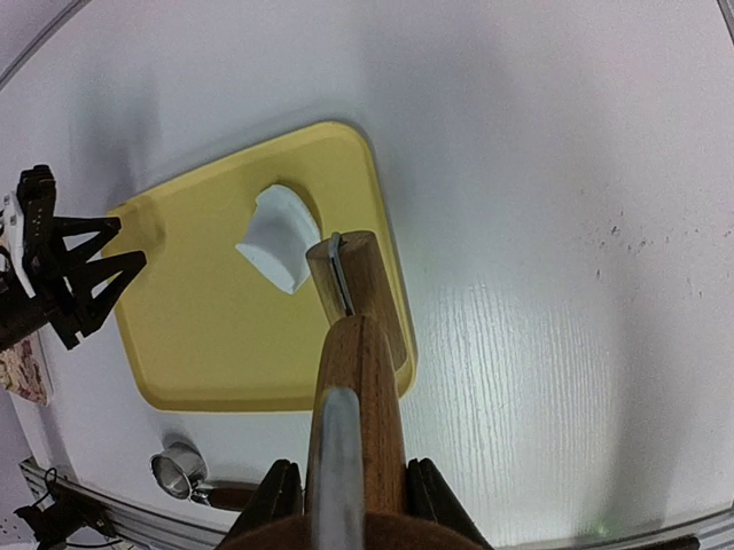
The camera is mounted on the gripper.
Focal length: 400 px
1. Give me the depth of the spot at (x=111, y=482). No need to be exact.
around 46 cm
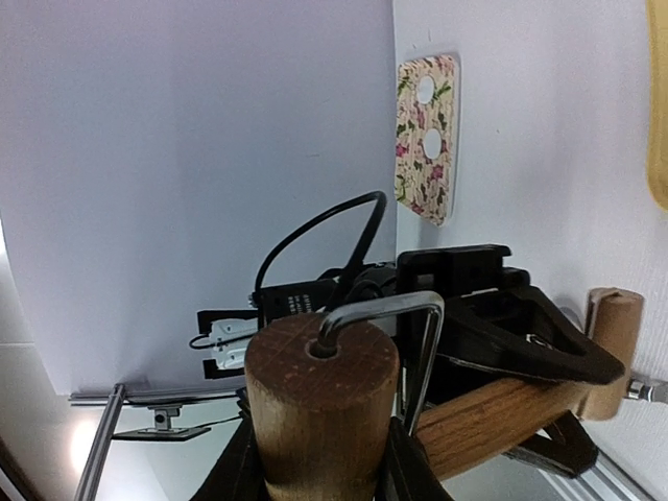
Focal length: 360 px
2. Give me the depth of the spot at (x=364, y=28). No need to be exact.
around 69 cm
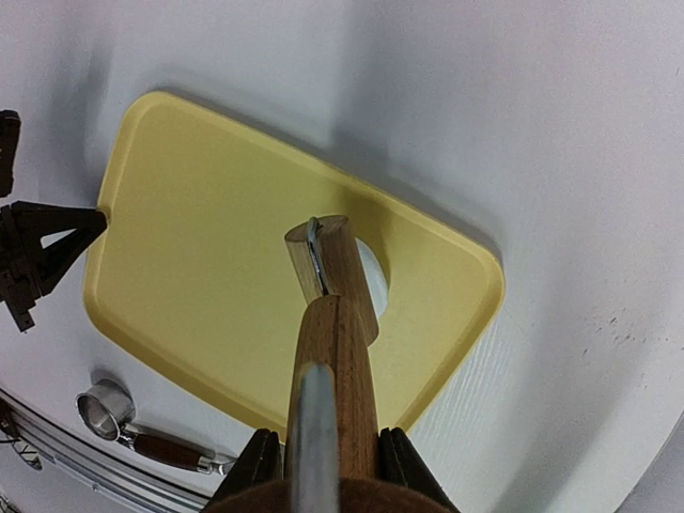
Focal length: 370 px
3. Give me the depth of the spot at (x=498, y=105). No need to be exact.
around 21 cm
